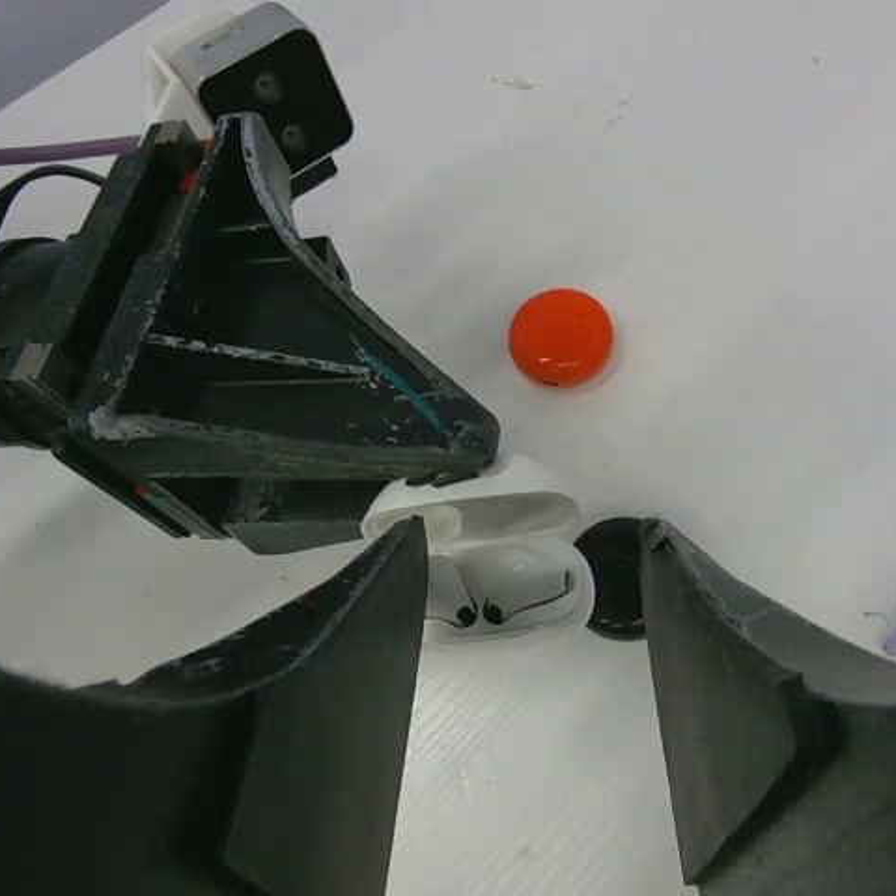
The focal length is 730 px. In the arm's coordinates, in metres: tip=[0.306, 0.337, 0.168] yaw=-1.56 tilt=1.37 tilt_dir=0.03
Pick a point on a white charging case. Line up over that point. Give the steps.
White charging case: at (503, 551)
Going straight down, the gripper lands at: (538, 544)
Gap right in the image ≈ -0.007 m
Gap up in the image ≈ -0.002 m
Image right, in the arm's axes = (cos(yaw), sin(yaw)) = (cos(-1.56), sin(-1.56)) = (0.011, -1.000)
Image up, in the arm's axes = (-sin(yaw), cos(yaw)) = (1.000, 0.011)
Move = gap right × image right + gap up × image up = -0.007 × (0.011, -1.000) + (-0.002) × (1.000, 0.011) = (-0.002, 0.007) m
New position = tip + move = (0.306, 0.337) + (-0.002, 0.007) = (0.304, 0.344) m
Length of the move = √((-0.002)² + 0.007²) = 0.007 m
Lined up before the move (within 0.02 m)? 0.007 < 0.02, so yes
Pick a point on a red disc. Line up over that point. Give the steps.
Red disc: at (562, 331)
Going straight down, the gripper lands at: (538, 544)
Gap right in the image ≈ -0.002 m
Gap up in the image ≈ 0.147 m
Image right, in the arm's axes = (cos(yaw), sin(yaw)) = (cos(-1.56), sin(-1.56)) = (0.011, -1.000)
Image up, in the arm's axes = (-sin(yaw), cos(yaw)) = (1.000, 0.011)
Move = gap right × image right + gap up × image up = -0.002 × (0.011, -1.000) + 0.147 × (1.000, 0.011) = (0.147, 0.004) m
New position = tip + move = (0.306, 0.337) + (0.147, 0.004) = (0.453, 0.341) m
Length of the move = √(0.147² + 0.004²) = 0.147 m
Lined up before the move (within 0.02 m)? 0.147 ≥ 0.02, so no
